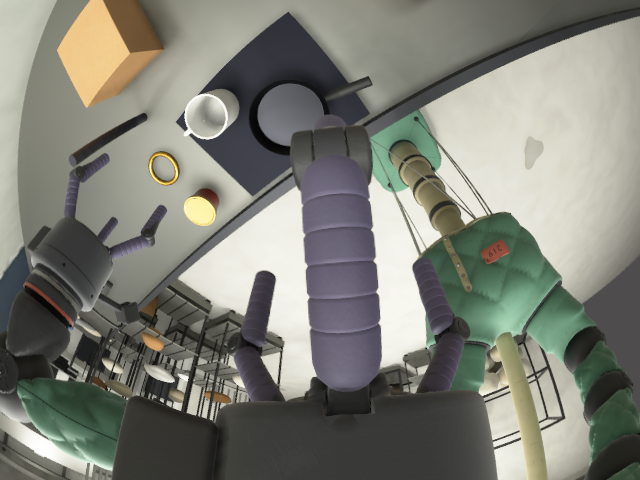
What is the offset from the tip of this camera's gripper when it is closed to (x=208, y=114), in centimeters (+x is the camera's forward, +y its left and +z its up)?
(35.7, 27.8, 29.7)

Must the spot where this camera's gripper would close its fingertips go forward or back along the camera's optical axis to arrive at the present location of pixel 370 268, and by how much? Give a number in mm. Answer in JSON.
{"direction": "back", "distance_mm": 91}

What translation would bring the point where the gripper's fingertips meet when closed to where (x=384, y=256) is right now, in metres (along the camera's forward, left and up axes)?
(1.994, -0.563, -0.150)

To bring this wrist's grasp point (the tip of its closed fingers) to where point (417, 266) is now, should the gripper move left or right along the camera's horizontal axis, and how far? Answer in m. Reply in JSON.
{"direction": "right", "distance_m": 0.048}

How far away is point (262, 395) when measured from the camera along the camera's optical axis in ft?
0.275

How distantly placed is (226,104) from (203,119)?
0.359 feet

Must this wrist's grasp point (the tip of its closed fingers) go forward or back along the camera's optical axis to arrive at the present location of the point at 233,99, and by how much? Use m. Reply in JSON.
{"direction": "forward", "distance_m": 0.321}

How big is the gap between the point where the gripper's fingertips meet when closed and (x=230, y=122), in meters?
0.463

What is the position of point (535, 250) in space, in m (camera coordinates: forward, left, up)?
(0.401, -0.486, -0.024)

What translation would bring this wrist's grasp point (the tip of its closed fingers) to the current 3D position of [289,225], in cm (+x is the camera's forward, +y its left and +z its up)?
(177.2, 25.0, 11.1)

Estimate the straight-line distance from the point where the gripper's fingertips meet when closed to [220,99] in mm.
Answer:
436

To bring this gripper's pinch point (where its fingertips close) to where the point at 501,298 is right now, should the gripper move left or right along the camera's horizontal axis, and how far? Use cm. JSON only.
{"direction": "right", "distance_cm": 37.8}

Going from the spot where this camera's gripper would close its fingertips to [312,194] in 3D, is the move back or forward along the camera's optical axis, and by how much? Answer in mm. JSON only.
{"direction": "back", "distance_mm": 89}

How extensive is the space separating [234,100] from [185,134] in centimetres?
13.2

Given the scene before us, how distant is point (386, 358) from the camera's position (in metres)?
3.828

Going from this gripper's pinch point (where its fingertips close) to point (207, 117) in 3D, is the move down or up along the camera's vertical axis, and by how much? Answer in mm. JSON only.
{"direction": "up", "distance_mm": 292}

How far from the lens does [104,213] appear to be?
0.713 metres

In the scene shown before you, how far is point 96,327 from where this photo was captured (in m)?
1.593

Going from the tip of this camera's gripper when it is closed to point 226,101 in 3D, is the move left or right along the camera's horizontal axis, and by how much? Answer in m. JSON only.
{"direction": "left", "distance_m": 0.202}

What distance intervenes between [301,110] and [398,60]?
10.16 inches
